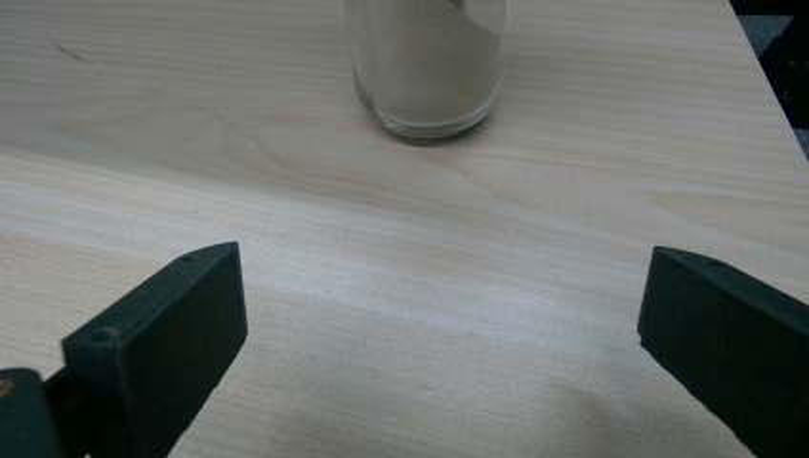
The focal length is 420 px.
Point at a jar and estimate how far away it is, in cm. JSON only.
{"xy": [426, 65], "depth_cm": 19.0}
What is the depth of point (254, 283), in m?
0.17
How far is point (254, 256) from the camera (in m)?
0.18
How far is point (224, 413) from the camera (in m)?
0.14
